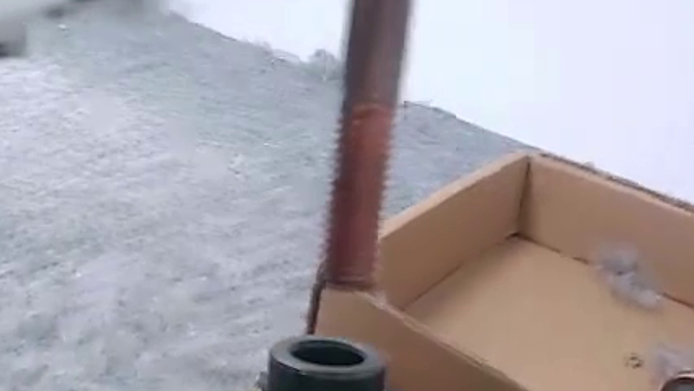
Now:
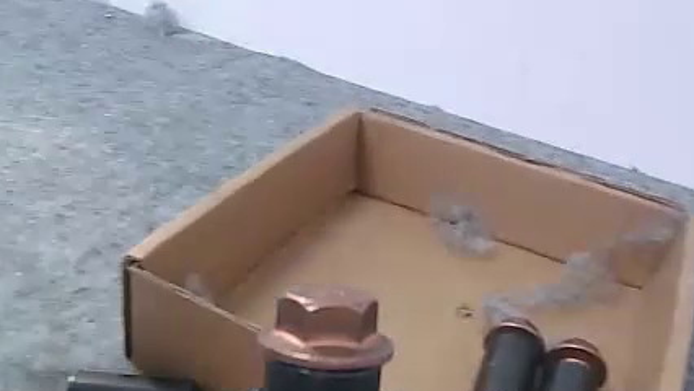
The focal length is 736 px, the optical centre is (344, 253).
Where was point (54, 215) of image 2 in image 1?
[230, 231]
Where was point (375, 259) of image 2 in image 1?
[537, 302]
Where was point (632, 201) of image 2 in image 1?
out of view
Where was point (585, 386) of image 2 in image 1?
out of view
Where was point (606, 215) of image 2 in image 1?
out of view
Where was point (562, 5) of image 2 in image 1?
out of view
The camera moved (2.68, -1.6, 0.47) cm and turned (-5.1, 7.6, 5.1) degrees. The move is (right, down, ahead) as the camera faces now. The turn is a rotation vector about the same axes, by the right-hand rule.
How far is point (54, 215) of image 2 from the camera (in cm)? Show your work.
In image 1: (230, 231)
Lens distortion: small
With the camera's turn undone = (230, 231) rotated by (5.1, -7.6, -5.1) degrees = (122, 178)
Disparity in x = 122 - 54 = 68 px
Pixels from centre = 122 - 344 = -222 px
Depth = (focal length · move right - pixels from centre · move ahead) / disparity = (736 · 2.68 - (-222) · 0.47) / 68 = (1972.48 - (-104.34)) / 68 = 2076.82 / 68 = 30.5 cm
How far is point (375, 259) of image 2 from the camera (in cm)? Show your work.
In image 1: (537, 302)
Lens distortion: small
With the camera's turn undone = (537, 302) rotated by (5.1, -7.6, -5.1) degrees = (436, 223)
Disparity in x = 436 - 375 = 61 px
Pixels from centre = 436 - 344 = 92 px
Depth = (focal length · move right - pixels from centre · move ahead) / disparity = (736 · 2.68 - 92 · 0.47) / 61 = (1972.48 - 43.24) / 61 = 1929.24 / 61 = 31.6 cm
